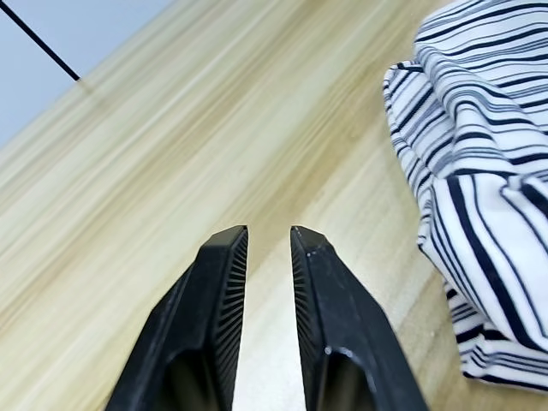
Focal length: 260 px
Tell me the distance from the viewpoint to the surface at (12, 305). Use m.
Close to 0.255 m.

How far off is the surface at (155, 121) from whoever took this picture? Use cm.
It's roughly 36.2 cm from the lens.

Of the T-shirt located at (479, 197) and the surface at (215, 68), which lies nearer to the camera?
The T-shirt located at (479, 197), I think.

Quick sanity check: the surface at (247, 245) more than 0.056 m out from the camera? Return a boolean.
True

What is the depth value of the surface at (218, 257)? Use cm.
I'd estimate 7.0 cm.

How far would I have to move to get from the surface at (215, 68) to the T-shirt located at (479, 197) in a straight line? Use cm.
It comes to 38.8 cm.

